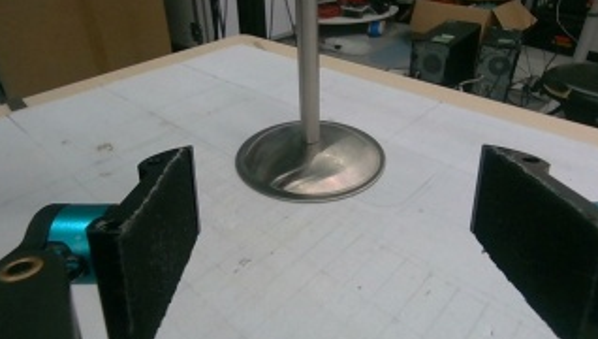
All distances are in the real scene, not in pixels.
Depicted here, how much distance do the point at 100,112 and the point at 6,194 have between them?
0.566 feet

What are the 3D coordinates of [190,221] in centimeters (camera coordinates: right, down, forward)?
(-2.6, 1.2, 9.7)

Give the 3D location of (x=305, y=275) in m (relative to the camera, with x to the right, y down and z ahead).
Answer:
(0.005, 0.073, 0.286)

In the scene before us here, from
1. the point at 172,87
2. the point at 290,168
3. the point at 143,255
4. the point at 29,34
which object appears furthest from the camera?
the point at 29,34

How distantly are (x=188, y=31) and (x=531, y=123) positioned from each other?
2.273 meters

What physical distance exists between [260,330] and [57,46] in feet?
5.950

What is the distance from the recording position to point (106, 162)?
411 mm

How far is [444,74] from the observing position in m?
1.713

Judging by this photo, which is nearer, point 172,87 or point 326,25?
point 172,87

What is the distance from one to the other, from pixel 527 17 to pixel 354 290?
262.9 cm

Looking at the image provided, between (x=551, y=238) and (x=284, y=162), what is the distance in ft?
1.046

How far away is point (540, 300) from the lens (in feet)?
0.263

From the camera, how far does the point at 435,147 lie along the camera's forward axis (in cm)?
42.2

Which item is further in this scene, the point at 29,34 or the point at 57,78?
the point at 57,78

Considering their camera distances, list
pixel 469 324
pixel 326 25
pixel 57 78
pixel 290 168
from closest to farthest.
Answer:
pixel 469 324
pixel 290 168
pixel 57 78
pixel 326 25

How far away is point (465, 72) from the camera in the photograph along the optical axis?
6.024 feet

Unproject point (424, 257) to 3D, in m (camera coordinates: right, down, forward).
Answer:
(0.090, 0.063, 0.298)

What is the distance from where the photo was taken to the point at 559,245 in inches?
2.91

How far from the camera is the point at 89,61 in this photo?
1.769 meters

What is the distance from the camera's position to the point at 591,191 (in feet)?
1.169

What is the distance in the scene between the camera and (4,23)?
1.490 meters

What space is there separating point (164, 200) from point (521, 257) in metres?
0.075

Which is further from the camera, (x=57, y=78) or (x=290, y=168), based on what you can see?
(x=57, y=78)
